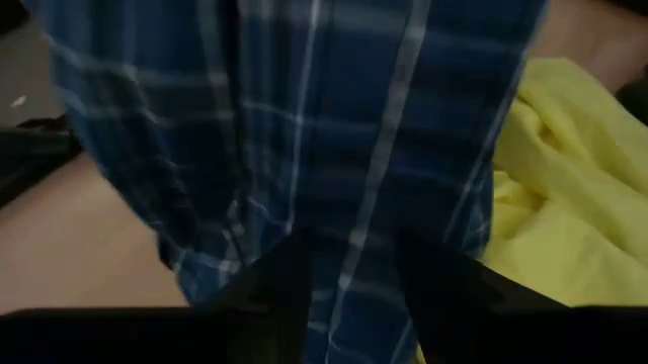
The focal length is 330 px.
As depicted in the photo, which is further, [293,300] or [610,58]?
[610,58]

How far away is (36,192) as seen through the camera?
29.9cm

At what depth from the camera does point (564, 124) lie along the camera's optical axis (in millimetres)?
289

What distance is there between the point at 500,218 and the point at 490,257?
0.043 m

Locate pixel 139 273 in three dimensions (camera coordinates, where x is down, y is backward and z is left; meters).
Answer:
(0.075, -0.277, 0.159)

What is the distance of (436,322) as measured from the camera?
0.077 meters

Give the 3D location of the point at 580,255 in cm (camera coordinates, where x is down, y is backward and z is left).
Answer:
(5.0, -23.1, -18.1)

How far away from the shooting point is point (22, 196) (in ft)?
0.974

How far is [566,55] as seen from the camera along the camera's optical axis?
45.3 centimetres

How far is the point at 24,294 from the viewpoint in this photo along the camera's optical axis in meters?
0.264

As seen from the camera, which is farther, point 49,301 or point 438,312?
point 49,301

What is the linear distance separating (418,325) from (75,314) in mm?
78

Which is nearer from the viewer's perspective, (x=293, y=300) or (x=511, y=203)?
(x=293, y=300)

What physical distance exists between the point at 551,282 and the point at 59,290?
1.236ft

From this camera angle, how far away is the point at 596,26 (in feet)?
1.600

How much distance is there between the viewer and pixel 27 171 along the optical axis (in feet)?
0.991

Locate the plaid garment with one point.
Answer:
[354, 233]

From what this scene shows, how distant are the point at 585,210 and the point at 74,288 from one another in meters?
0.410
